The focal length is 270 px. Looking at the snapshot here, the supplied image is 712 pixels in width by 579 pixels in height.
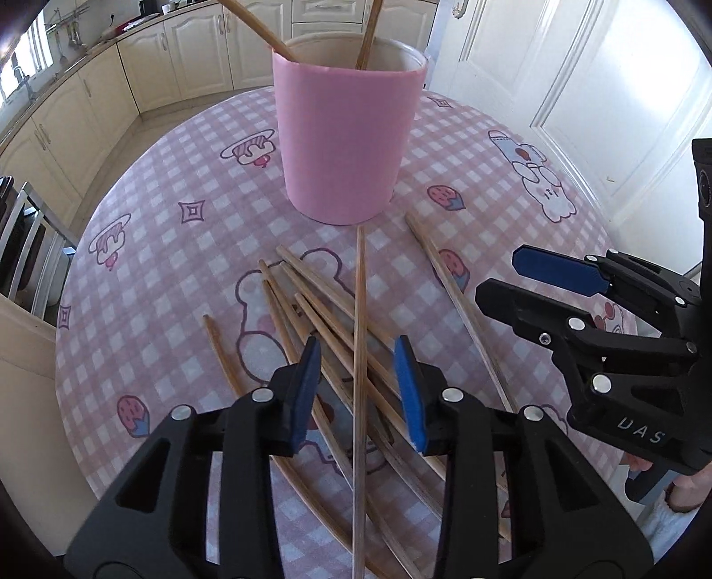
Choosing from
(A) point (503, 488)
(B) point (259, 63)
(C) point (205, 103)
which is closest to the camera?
(A) point (503, 488)

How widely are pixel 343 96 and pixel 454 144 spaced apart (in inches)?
7.28

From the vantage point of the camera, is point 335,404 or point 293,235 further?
point 293,235

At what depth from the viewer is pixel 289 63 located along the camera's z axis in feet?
0.293

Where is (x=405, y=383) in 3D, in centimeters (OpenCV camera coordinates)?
(1.7, 4.0, 9.4)

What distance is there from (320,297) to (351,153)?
0.269 feet

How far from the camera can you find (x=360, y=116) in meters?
0.109

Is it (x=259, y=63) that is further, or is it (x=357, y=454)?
(x=259, y=63)

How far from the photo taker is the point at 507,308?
0.103 metres

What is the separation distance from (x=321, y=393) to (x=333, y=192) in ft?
0.368

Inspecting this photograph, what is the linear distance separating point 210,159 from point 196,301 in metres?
0.135

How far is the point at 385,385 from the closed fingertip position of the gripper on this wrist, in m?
0.029

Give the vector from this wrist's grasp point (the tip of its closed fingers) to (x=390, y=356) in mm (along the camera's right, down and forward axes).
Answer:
(18, 11, 16)

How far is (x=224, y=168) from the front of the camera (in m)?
0.199

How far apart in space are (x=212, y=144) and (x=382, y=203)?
174 mm

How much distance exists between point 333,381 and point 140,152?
6.053ft

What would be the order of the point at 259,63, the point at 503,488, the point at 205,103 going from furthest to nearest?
the point at 205,103 → the point at 259,63 → the point at 503,488

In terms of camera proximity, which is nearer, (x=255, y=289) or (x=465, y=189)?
(x=255, y=289)

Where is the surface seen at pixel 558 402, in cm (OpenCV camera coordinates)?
(13.8, 8.9, 13.7)

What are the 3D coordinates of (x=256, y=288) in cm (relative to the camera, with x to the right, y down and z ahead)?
(-6.1, 0.8, 15.6)

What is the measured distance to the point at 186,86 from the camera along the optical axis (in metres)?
1.236

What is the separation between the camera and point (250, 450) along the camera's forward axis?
5.2 cm

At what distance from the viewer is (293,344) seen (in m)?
0.142

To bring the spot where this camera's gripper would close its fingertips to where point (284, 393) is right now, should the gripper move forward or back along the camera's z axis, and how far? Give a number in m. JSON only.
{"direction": "back", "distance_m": 0.053}

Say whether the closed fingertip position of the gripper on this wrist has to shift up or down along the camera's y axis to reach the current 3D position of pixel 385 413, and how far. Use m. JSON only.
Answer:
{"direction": "down", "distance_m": 0.037}

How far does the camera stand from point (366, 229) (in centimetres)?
18.3

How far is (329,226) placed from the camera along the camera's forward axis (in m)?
0.181
